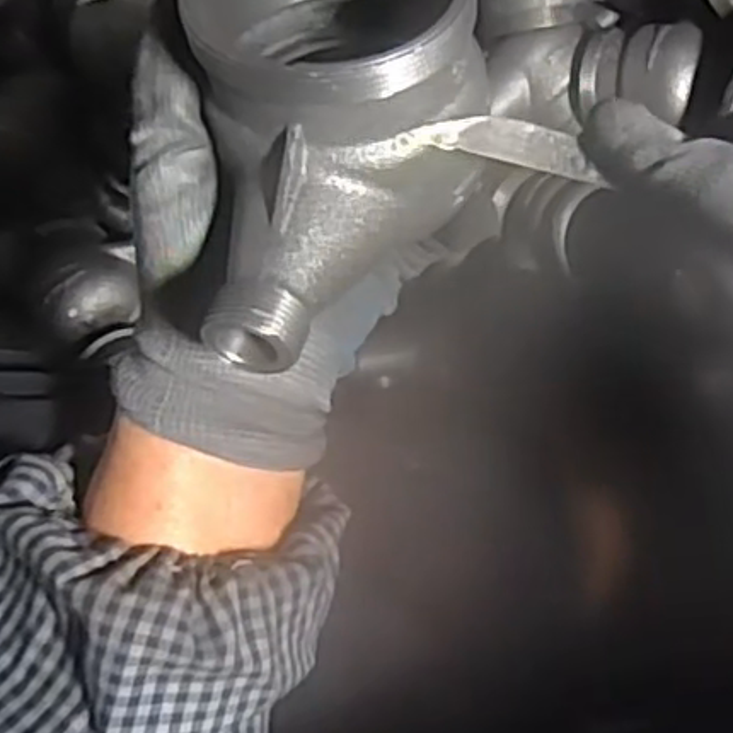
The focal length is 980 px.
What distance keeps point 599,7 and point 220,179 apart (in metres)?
0.47

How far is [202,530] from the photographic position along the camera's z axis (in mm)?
300

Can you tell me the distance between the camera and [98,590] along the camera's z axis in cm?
27.0

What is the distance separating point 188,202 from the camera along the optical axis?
286mm

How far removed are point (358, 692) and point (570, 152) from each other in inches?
8.36

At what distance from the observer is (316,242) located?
10.25 inches

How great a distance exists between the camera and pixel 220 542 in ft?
0.99

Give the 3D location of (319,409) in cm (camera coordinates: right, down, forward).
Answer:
(-1.3, 1.3, 31.5)

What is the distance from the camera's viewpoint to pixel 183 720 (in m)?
0.28

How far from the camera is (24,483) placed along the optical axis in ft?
1.00

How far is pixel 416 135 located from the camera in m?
0.26

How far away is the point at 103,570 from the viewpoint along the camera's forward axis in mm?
278

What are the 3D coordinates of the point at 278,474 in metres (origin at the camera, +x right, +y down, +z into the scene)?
(-0.024, 0.032, 0.309)

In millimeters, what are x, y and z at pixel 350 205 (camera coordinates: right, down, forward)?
(-3, -44, 266)
